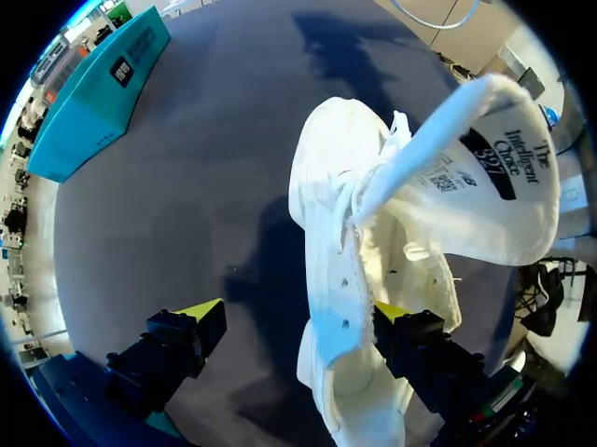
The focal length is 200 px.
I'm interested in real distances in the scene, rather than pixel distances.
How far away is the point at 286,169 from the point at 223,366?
0.22 m

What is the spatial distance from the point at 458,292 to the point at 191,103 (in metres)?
0.43

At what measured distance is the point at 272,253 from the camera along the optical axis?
0.594ft

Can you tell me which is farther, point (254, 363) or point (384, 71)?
point (384, 71)

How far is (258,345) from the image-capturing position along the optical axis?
0.17 m

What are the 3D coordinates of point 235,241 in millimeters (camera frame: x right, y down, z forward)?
(-58, 13, 182)

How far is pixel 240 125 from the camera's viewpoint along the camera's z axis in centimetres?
19.8

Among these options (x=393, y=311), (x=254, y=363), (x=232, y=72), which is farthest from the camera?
(x=232, y=72)

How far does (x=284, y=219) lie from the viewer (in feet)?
0.61

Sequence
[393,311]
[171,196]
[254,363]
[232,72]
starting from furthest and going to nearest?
[232,72] → [171,196] → [254,363] → [393,311]

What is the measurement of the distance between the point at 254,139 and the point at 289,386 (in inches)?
10.78

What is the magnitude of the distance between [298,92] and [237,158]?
117 millimetres

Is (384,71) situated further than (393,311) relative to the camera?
Yes

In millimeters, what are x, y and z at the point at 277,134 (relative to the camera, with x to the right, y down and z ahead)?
(-21, -101, 196)

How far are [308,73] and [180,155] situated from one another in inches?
7.89

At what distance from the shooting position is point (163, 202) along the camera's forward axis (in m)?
0.19

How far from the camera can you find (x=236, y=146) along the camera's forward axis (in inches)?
7.64

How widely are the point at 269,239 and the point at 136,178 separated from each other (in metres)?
0.20

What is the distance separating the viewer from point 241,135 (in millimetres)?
196

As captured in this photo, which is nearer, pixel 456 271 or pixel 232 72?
pixel 456 271

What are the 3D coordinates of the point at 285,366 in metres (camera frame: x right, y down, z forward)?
(-0.011, 0.142, 0.167)

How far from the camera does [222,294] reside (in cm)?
17.5

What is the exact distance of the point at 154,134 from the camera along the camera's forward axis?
198 millimetres
